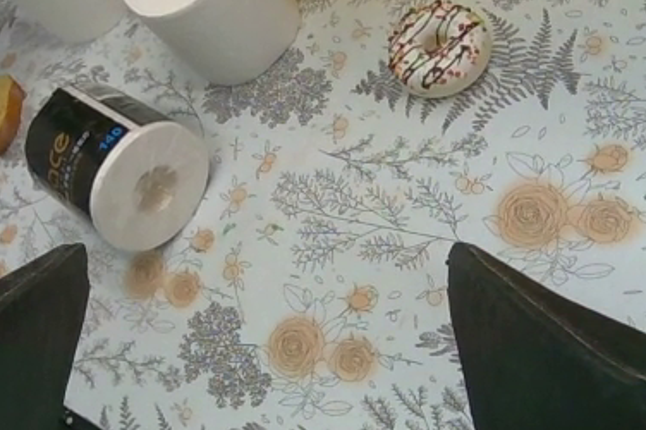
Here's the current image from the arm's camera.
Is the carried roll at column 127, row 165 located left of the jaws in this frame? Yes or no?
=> Yes.
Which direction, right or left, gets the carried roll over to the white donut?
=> Right.
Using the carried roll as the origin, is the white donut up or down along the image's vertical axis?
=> Up.
